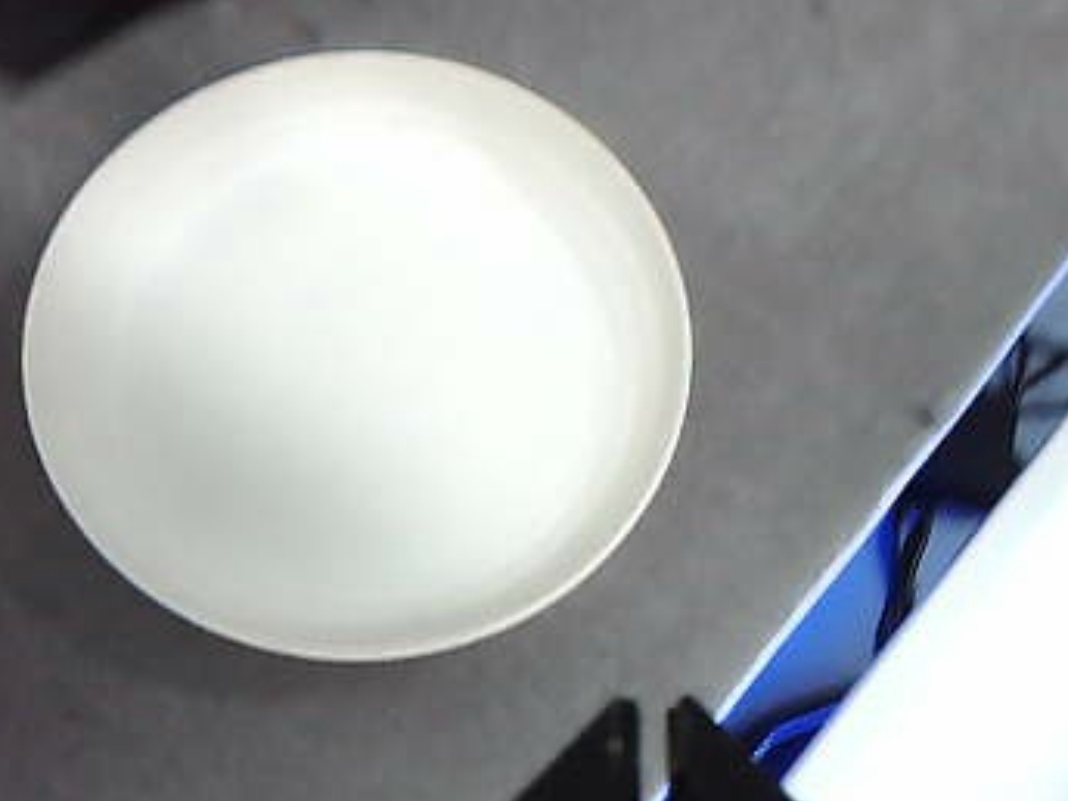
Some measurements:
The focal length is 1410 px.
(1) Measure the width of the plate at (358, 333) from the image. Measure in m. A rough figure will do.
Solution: roughly 0.20 m
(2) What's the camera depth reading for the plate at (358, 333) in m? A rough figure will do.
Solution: 0.45 m from the camera.
